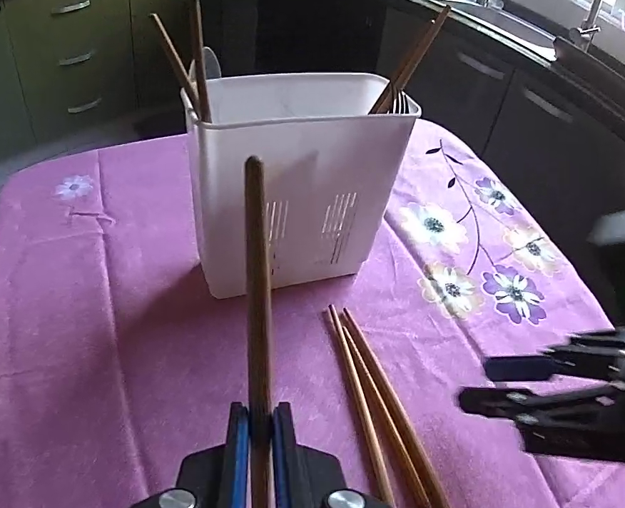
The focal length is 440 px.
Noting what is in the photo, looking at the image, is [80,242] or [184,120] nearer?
[80,242]

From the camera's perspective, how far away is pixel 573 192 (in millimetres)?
835

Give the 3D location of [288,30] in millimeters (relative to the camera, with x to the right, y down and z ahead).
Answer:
(-61, -783, 1391)

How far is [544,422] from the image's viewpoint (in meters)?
0.193

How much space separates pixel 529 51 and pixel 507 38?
0.066 m

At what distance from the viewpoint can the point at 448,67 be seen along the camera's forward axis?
3.206ft

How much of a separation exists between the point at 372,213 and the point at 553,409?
0.185 metres

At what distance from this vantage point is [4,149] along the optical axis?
1.435 m

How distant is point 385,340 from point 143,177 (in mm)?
292

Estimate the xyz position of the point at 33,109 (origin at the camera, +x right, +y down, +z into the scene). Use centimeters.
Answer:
(-106.8, -61.3, 141.8)

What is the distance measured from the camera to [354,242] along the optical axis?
0.342m

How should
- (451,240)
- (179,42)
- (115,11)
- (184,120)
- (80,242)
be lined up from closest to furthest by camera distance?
1. (80,242)
2. (451,240)
3. (115,11)
4. (179,42)
5. (184,120)

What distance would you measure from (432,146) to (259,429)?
0.521 metres

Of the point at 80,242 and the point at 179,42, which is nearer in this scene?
the point at 80,242

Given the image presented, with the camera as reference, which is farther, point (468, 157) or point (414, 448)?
point (468, 157)

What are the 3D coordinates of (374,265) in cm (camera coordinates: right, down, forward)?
(5.5, 1.0, 38.8)

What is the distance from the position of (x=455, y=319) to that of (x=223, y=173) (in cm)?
23.1

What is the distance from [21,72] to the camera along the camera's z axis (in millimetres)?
1281

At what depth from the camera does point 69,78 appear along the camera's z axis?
56.50 inches

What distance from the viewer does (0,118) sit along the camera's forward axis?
1337 mm

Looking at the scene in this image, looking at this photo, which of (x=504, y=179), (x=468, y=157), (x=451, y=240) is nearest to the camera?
(x=451, y=240)

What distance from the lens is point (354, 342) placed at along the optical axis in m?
0.325

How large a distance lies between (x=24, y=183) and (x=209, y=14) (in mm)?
1537
